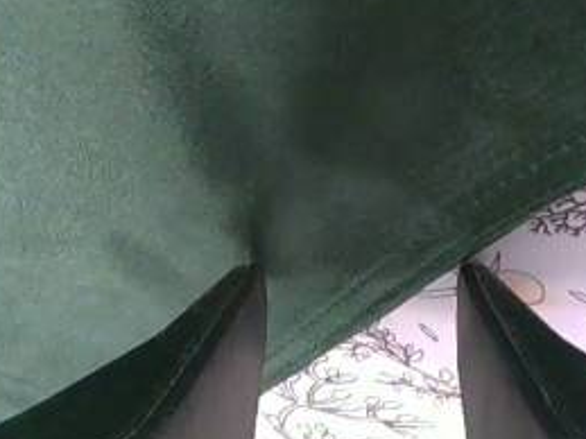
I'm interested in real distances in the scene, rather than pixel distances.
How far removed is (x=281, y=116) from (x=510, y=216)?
35 mm

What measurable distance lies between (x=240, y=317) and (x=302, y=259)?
3.1 centimetres

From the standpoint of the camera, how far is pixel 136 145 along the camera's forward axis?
0.146 m

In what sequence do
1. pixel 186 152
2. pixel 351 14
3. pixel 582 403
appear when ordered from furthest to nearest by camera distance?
pixel 186 152, pixel 351 14, pixel 582 403

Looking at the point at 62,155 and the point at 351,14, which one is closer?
the point at 351,14

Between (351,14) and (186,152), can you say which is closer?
(351,14)

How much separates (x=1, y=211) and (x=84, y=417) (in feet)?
0.318

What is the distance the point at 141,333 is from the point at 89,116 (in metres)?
0.066

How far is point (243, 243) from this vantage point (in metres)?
0.156

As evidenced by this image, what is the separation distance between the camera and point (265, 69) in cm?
12.1

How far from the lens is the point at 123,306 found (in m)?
0.188

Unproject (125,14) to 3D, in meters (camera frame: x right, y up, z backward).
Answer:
(-0.023, 0.028, -0.123)

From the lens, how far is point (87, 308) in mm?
194

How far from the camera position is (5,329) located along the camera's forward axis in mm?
213

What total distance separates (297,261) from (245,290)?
0.075ft

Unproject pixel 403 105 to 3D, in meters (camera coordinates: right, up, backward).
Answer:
(0.015, 0.015, -0.117)

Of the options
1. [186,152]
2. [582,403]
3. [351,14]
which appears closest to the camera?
[582,403]

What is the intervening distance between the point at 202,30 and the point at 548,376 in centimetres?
6.3

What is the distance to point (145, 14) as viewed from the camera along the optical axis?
0.122 metres

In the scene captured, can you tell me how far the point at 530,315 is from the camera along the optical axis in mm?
117

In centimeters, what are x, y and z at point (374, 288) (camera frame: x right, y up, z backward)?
(1.4, -1.1, -14.9)

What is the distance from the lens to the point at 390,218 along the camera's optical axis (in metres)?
0.136
